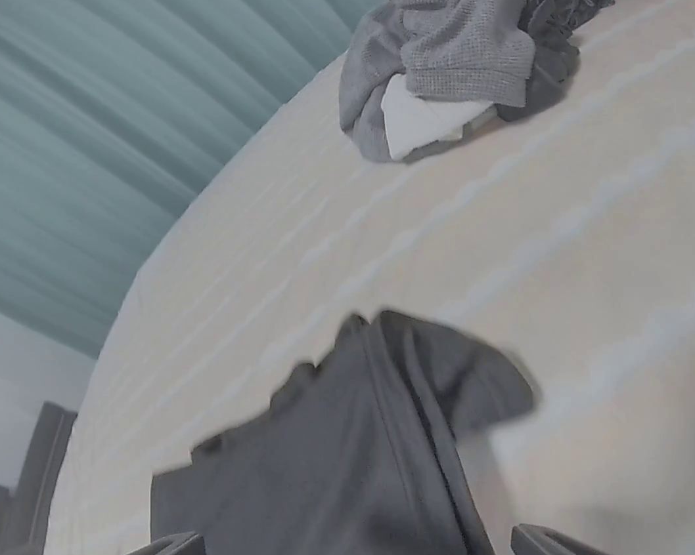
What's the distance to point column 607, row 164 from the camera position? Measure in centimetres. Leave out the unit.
16

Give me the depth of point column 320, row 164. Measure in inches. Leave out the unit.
18

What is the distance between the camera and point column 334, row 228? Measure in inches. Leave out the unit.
13

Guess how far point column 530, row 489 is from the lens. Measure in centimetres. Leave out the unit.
10

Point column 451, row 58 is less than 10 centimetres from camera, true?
No.

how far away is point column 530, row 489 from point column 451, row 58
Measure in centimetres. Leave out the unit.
26

